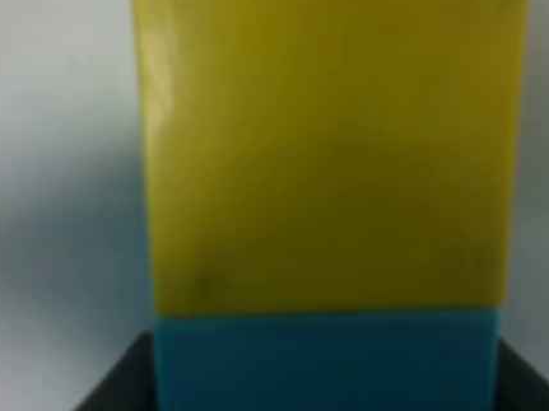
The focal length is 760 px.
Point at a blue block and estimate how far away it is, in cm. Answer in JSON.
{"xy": [327, 393], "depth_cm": 9.6}
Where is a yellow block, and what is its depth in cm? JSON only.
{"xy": [327, 126], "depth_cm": 8.7}
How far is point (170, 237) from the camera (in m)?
0.090
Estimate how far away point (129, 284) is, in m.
0.125
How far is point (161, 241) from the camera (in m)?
0.091
